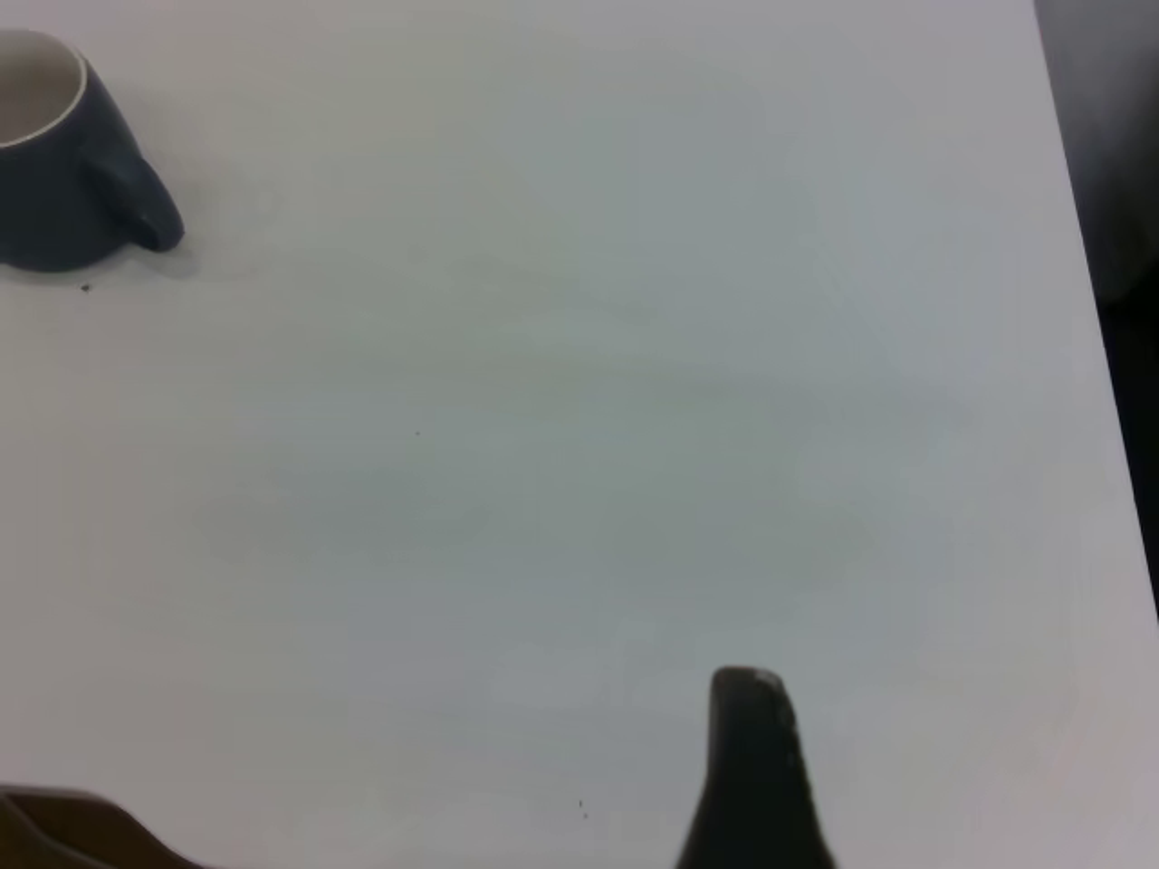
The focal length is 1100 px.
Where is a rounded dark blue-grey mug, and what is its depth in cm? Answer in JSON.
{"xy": [55, 172], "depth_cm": 50.0}
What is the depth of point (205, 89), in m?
0.61
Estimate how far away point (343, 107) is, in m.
0.61
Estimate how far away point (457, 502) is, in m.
0.50
